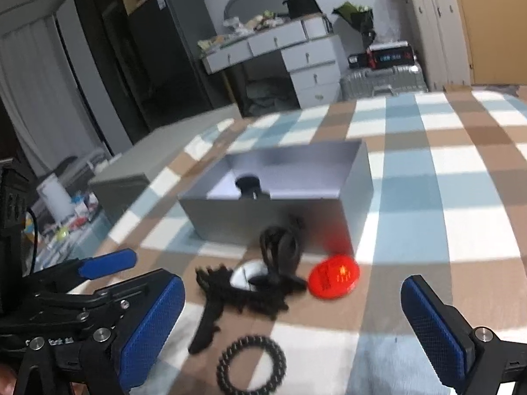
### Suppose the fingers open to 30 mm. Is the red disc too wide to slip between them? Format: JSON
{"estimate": true}

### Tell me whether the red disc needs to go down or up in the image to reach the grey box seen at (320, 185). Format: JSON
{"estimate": "up"}

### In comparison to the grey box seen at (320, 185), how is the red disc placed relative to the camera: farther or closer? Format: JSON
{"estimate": "closer"}

